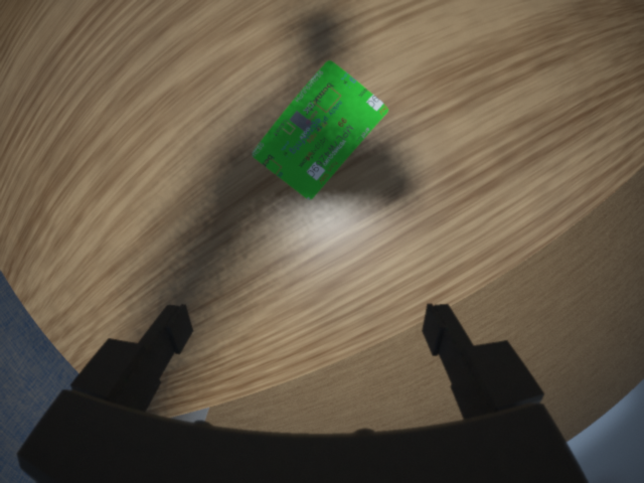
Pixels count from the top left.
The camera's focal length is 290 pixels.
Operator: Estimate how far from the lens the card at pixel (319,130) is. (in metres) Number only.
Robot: 0.189
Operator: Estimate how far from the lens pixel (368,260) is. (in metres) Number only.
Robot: 0.225
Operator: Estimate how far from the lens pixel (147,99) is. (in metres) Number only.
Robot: 0.177
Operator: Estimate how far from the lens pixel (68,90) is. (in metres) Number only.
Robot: 0.166
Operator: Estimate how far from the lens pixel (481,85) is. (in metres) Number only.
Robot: 0.174
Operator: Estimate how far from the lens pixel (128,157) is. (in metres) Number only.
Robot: 0.193
